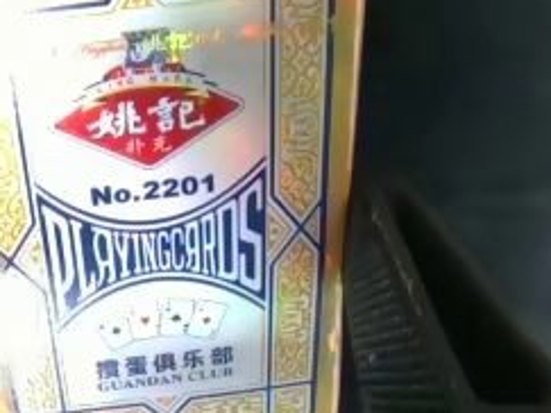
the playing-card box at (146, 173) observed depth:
10.1cm
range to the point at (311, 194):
11.0cm
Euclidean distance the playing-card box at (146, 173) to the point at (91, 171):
0.8cm
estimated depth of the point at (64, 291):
10.5cm
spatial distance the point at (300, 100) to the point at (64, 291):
4.3cm
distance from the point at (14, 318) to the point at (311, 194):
4.7cm
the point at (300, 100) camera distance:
10.3cm
